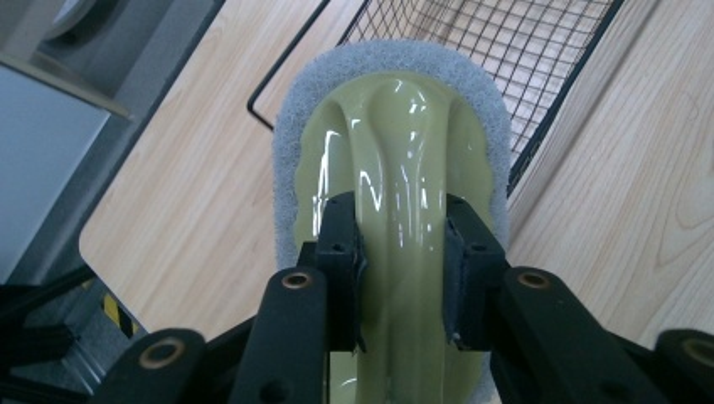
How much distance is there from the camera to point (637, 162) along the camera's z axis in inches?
9.70

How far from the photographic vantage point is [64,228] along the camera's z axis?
1282mm

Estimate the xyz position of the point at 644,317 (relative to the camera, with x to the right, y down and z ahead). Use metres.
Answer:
(0.181, 0.072, 0.228)

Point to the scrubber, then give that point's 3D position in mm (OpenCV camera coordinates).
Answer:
[396, 133], at (10, -17, 89)

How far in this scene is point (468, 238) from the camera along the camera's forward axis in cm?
8.0

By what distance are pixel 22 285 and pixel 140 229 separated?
4.116 feet

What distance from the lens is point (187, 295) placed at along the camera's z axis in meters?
0.35

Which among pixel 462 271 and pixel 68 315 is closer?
pixel 462 271

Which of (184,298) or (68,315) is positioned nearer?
(184,298)

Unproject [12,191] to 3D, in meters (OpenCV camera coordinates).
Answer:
(-1.090, -0.036, 1.148)

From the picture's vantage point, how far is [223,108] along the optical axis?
38.4 centimetres

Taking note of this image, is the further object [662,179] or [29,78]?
[29,78]

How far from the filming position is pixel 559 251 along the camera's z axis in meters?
0.25

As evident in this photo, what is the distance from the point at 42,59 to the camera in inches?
53.87

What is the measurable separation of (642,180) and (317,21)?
1.016 feet

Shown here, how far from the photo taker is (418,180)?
87 millimetres

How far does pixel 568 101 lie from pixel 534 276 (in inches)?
9.76

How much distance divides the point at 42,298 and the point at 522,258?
1.36 metres
